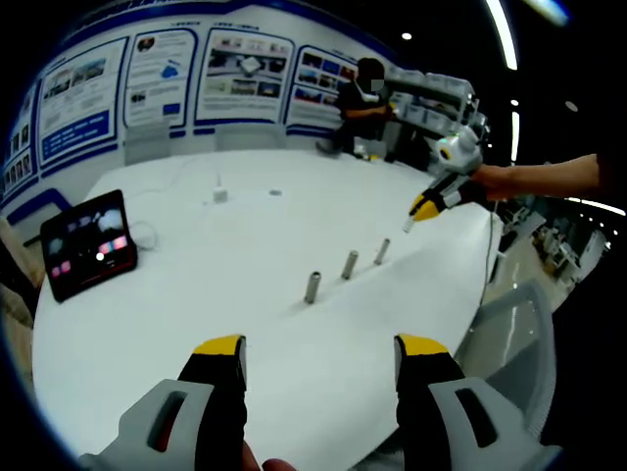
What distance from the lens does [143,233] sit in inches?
13.29

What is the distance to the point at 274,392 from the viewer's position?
0.187 metres

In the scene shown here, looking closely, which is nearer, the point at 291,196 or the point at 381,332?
the point at 381,332

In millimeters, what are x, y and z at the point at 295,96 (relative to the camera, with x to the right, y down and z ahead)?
(-246, -1645, 1974)

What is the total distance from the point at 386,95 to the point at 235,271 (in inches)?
135.20

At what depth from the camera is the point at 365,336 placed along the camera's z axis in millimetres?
274

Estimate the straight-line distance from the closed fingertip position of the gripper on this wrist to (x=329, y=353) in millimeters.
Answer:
156

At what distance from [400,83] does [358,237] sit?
282.7cm

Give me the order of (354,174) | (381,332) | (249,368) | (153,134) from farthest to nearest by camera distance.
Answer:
(153,134) > (354,174) > (381,332) > (249,368)

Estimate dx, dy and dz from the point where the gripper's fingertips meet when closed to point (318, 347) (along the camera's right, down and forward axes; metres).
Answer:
(-0.001, 0.083, 0.131)

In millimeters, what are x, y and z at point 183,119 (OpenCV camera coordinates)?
(-1282, -1162, 1449)

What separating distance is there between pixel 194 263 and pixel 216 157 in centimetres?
72.2

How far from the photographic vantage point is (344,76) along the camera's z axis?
207.9 centimetres

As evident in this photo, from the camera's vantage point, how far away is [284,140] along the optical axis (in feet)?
3.784

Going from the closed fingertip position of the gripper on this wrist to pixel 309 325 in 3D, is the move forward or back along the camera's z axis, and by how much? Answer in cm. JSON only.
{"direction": "forward", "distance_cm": 15.8}

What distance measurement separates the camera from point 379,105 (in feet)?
4.635

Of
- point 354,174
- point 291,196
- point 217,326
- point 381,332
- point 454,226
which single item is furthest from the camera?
point 354,174

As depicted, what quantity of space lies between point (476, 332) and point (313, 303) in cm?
35.6

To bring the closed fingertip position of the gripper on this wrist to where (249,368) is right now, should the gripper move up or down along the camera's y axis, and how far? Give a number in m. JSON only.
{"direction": "down", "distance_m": 0.094}

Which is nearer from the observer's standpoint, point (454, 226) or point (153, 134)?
point (454, 226)

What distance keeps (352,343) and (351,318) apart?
1.76 inches

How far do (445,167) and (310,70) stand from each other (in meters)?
2.374

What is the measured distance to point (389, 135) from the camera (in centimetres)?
314.0

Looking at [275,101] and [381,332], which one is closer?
[381,332]

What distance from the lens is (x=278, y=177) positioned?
2.394 feet

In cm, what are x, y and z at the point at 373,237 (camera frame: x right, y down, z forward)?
(14.1, -0.5, 50.4)

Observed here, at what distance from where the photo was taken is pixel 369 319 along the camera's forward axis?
0.985ft
